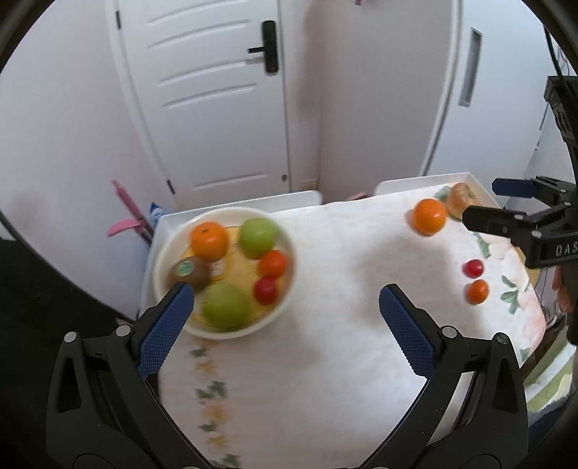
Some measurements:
Which is at less depth: pixel (391, 128) or pixel (341, 407)?
Answer: Pixel (341, 407).
15cm — is pixel (467, 127) closer than that to the camera? Answer yes or no.
Answer: No.
depth of pixel (332, 187)
Give it in cm.
Answer: Approximately 120cm.
